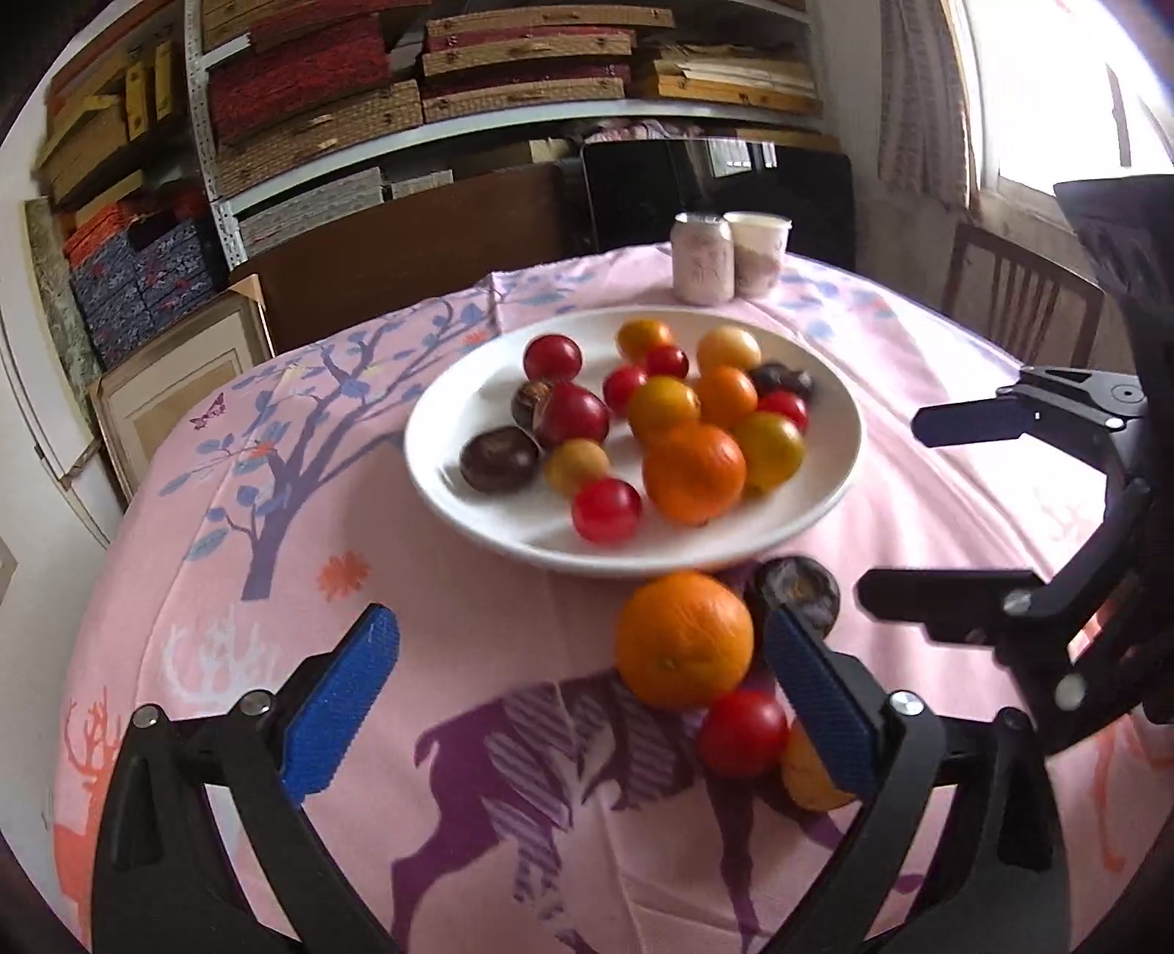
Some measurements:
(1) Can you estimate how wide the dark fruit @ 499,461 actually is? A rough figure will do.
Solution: About 4 centimetres across.
